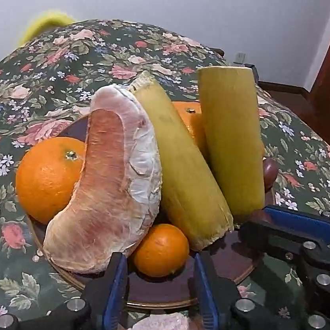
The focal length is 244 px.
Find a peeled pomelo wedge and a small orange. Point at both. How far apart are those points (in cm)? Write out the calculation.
Peeled pomelo wedge: at (114, 188), depth: about 11.4 cm
Small orange: at (160, 250), depth: about 12.9 cm
Offset in the image plane: about 3.9 cm
Depth offset = 12.9 - 11.4 = 1.5 cm
Distance = sqrt(offset in the image plane^2 + depth offset^2) = sqrt(3.9^2 + 1.5^2) = 4.2 cm
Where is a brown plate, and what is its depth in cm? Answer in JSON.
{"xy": [162, 300], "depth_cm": 12.8}
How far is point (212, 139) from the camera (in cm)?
14.4
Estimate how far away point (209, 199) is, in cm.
13.9
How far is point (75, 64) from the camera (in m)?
0.35
